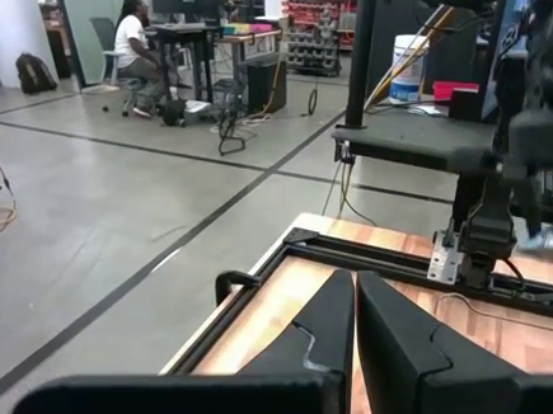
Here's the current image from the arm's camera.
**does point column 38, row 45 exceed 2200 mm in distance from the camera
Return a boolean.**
true

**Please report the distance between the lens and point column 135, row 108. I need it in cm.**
about 455.0 cm

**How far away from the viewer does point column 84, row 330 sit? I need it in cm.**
about 185.8 cm

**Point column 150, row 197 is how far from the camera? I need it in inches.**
about 116.8 in

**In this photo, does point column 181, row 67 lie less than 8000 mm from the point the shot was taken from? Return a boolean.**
true

